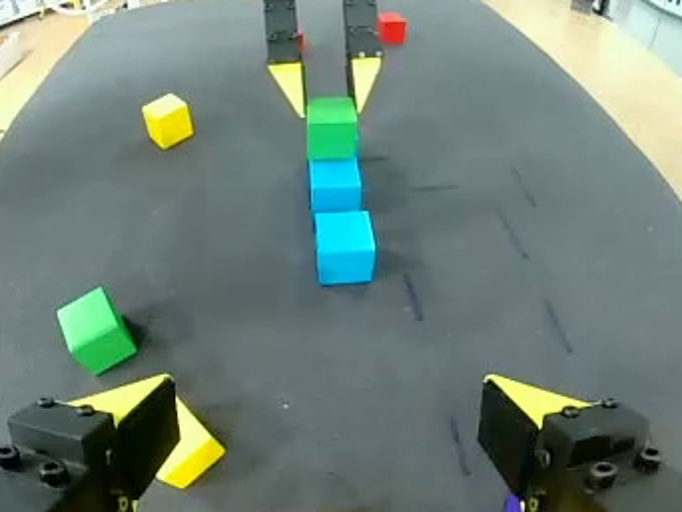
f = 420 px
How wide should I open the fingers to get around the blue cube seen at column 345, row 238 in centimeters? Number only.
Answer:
3.0
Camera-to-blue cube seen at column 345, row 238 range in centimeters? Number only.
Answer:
22.6
